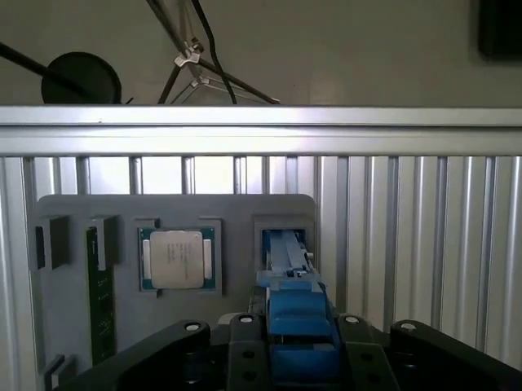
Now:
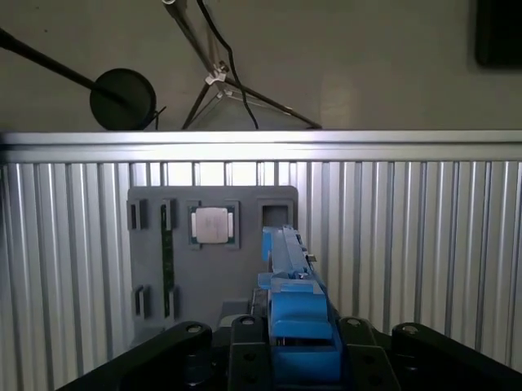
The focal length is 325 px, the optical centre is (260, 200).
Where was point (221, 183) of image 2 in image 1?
[192, 190]
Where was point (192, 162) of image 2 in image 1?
[146, 156]
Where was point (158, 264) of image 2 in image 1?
[88, 324]
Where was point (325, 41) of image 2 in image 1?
[316, 27]
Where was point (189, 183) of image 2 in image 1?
[140, 191]
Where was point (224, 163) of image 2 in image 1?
[198, 158]
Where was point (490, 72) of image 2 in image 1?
[493, 66]
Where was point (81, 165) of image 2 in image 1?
out of view
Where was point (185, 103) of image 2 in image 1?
[156, 95]
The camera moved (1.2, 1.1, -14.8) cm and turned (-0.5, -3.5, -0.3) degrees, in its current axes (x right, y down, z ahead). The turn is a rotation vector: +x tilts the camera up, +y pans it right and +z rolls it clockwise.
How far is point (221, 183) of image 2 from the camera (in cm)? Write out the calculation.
Match in image 1: (192, 190)
Lens distortion: small
Corrected for the turn = (192, 190) rotated by (0.5, 3.5, 0.3) degrees = (213, 187)
Disparity in x = 213 - 221 = -8 px, too small to triangulate
Estimated depth ≈ 40.0 cm
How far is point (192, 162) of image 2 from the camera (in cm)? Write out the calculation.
Match in image 1: (146, 156)
Lens distortion: small
Corrected for the turn = (146, 156) rotated by (0.5, 3.5, 0.3) degrees = (168, 153)
Disparity in x = 168 - 192 = -24 px
Pixels from centre = 168 - 260 = -92 px
Depth = (focal length × move right - pixels from centre × move ahead) / disparity = (325 × 1.2 - (-92) × (-14.8)) / (-24) = (390 - 1361.6) / (-24) = -971.6 / (-24) = 40.5 cm
